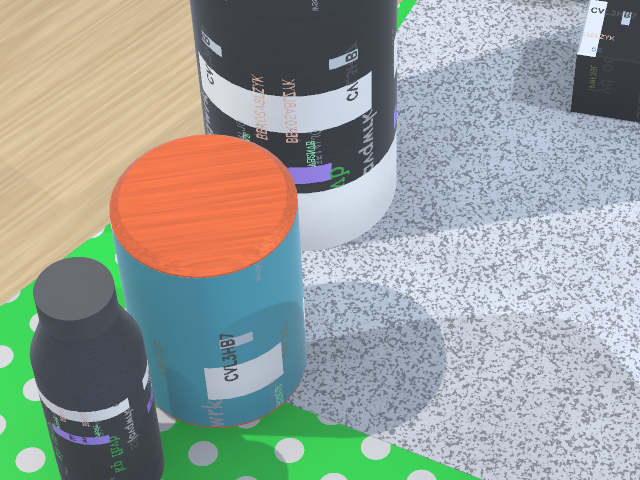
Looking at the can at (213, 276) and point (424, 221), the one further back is point (424, 221).
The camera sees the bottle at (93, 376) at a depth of 673 millimeters.
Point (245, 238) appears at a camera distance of 687 millimeters.
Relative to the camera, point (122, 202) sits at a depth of 700 millimeters.
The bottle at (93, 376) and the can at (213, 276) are 59 millimeters apart.
